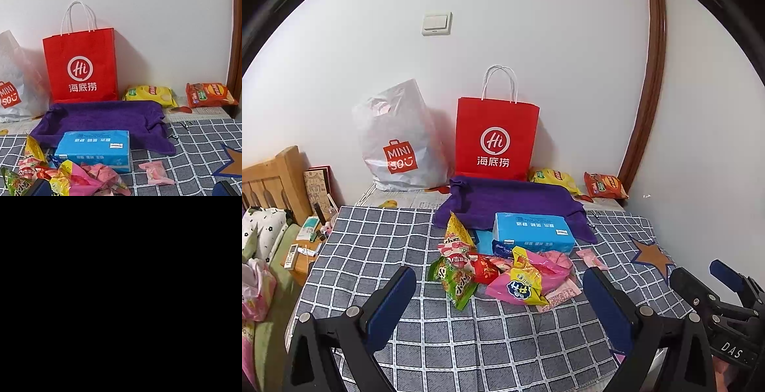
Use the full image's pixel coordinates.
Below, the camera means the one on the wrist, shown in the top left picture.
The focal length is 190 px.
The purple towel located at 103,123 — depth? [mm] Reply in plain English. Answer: The camera depth at the purple towel located at 103,123 is 572 mm.
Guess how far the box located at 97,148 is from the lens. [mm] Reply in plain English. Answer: Looking through the camera, the box located at 97,148 is about 376 mm away.
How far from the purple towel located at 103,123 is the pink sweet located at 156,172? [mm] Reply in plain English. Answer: The direct distance between the pink sweet located at 156,172 and the purple towel located at 103,123 works out to 269 mm.
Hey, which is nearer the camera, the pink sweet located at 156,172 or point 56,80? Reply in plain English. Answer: Of the pink sweet located at 156,172 and point 56,80, the lower depth value goes to the pink sweet located at 156,172.
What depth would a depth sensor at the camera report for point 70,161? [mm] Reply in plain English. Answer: The camera sees point 70,161 at a depth of 352 mm.
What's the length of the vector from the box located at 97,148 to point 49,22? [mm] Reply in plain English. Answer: Measured in 3D, the distance from the box located at 97,148 to point 49,22 is 512 mm.
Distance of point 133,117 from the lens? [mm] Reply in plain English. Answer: Along the camera's viewing axis, point 133,117 is 585 mm out.
